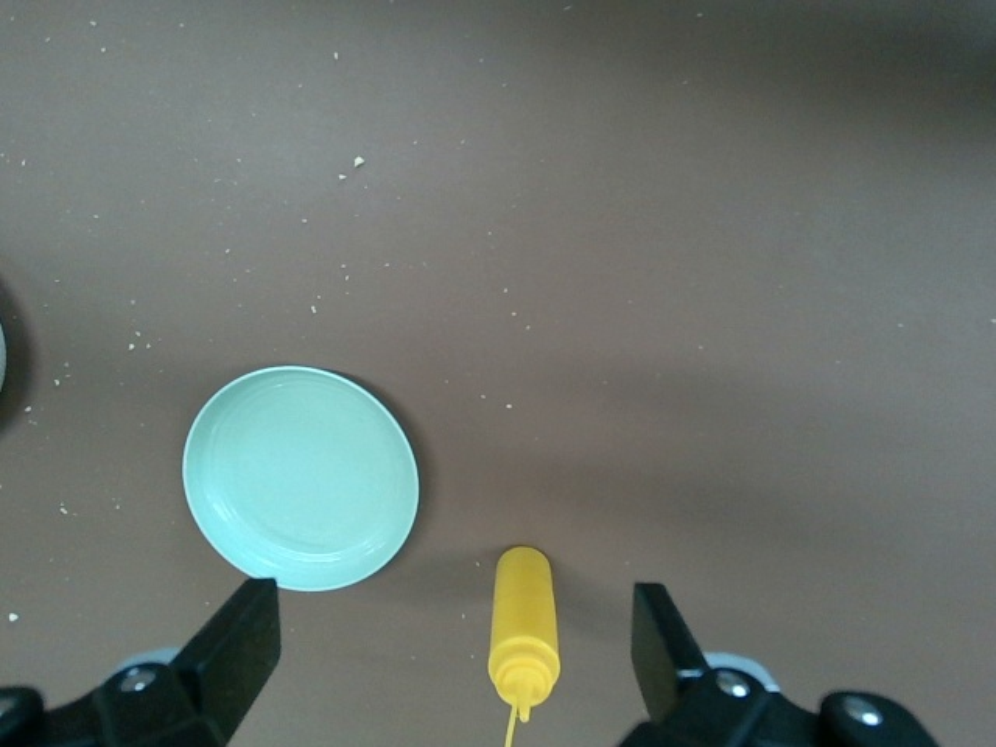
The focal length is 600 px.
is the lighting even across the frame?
No, darker at top right
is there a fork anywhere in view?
No, there's no fork in view.
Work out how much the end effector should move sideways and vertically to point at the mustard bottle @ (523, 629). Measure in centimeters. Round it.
right 3 cm and down 14 cm
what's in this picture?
A wrist camera view of a light turquoise plate and a yellow squeeze bottle on a brownish-grey surface scattered with small white specks, with two black gripper fingers at the bottom.
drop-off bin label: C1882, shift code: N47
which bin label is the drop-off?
C1882
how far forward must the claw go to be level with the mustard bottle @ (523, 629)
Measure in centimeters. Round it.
23 cm
